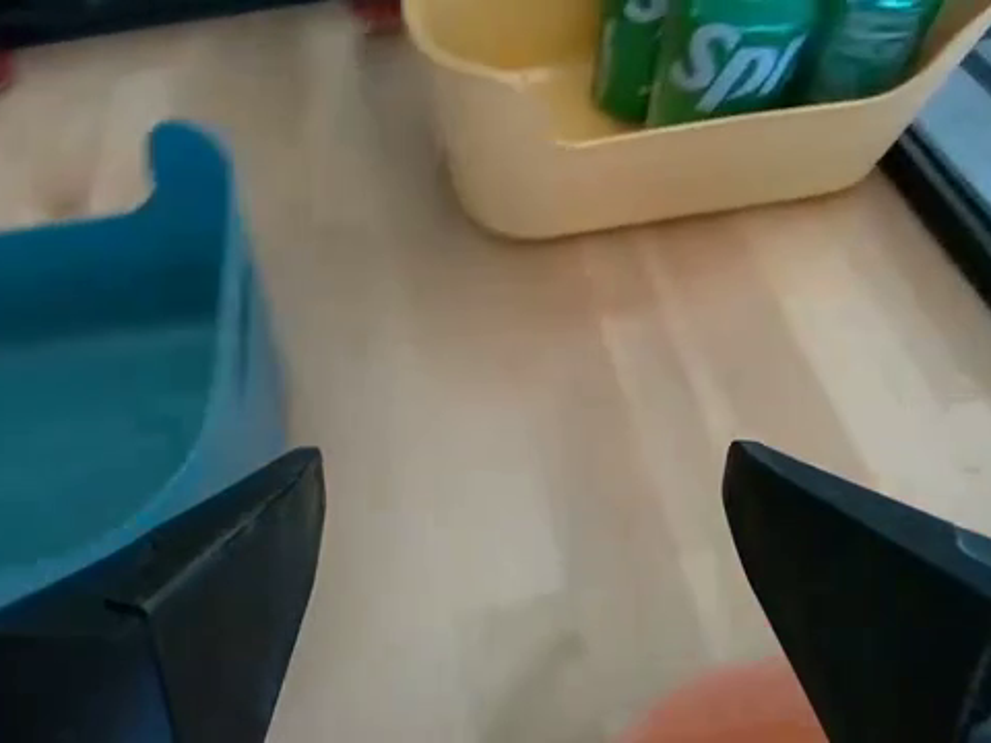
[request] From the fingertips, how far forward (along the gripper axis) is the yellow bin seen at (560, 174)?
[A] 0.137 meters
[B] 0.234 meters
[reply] [B]
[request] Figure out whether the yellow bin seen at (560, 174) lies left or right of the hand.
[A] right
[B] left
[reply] [A]
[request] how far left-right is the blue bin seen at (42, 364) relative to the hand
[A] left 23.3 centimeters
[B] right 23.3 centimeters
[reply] [A]
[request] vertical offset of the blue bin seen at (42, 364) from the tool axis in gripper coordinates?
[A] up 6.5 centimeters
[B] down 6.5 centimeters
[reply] [B]
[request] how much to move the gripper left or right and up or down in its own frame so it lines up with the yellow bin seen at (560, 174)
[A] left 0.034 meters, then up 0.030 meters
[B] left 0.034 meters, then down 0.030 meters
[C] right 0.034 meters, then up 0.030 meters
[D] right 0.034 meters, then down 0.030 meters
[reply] [C]
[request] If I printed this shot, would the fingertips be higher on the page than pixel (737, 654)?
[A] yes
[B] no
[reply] [A]
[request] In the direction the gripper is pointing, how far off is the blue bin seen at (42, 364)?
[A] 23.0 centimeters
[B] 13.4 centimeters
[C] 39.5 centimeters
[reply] [A]
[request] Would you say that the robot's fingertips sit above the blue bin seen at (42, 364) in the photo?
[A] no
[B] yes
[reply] [A]
